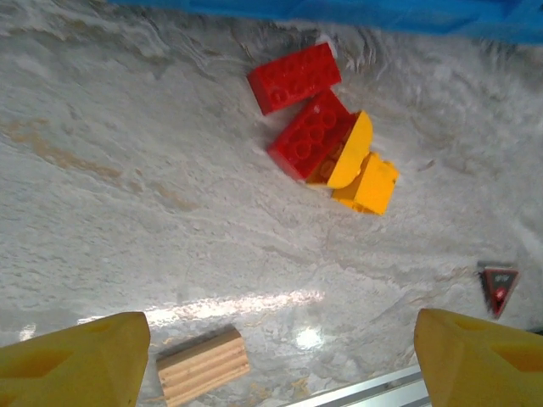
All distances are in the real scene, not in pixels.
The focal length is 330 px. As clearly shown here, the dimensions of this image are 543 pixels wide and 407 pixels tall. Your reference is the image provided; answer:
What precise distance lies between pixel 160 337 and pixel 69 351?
0.570 ft

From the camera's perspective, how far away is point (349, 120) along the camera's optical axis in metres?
0.253

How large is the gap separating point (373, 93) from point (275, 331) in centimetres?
21.7

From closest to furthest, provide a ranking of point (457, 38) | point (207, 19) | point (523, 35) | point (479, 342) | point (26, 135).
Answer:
1. point (479, 342)
2. point (26, 135)
3. point (207, 19)
4. point (523, 35)
5. point (457, 38)

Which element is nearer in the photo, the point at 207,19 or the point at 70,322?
the point at 70,322

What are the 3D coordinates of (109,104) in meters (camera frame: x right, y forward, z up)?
(-0.104, 0.207, 0.062)

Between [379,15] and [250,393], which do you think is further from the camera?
[250,393]

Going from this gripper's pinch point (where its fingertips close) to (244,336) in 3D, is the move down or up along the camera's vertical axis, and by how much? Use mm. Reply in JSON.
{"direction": "down", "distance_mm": 66}

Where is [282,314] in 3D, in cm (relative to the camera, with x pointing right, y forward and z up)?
(0.6, 26.6, -8.8)

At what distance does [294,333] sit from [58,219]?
0.190 meters

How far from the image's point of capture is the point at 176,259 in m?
0.230

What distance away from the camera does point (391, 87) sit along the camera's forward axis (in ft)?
0.971

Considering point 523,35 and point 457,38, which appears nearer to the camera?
point 523,35

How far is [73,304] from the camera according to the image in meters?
0.205

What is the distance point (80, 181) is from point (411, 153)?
27.2cm

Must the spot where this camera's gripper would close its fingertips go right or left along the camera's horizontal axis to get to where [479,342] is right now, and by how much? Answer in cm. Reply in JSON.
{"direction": "right", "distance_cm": 4.1}

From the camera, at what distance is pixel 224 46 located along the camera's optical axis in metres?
0.234

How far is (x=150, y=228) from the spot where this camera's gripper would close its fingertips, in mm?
155

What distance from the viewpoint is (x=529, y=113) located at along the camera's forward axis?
14.92 inches

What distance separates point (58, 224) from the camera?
0.200 meters

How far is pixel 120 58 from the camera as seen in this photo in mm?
208

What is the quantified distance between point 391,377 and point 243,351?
0.549ft

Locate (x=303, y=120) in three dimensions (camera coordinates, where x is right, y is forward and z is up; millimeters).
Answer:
(20, 241, 60)

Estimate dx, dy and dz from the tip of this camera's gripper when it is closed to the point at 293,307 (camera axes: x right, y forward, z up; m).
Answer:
(0.013, 0.176, -0.049)

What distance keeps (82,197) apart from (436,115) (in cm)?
30.9

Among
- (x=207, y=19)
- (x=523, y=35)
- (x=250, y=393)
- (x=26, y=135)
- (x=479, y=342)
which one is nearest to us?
(x=479, y=342)

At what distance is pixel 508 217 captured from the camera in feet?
1.229
